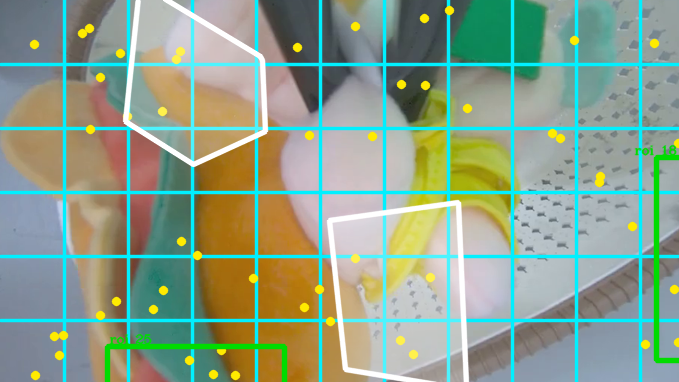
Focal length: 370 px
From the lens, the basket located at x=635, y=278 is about 6in away.
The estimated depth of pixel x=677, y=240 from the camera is 6in.
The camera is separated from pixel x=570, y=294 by 6in.
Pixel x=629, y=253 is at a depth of 6in.
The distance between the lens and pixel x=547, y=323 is 6in.
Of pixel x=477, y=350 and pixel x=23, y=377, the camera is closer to pixel x=477, y=350.
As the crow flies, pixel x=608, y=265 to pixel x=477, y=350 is 3in.
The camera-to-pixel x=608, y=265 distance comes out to 6in.
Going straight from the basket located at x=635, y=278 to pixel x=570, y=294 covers 1in.
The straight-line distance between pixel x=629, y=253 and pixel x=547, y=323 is 2in.
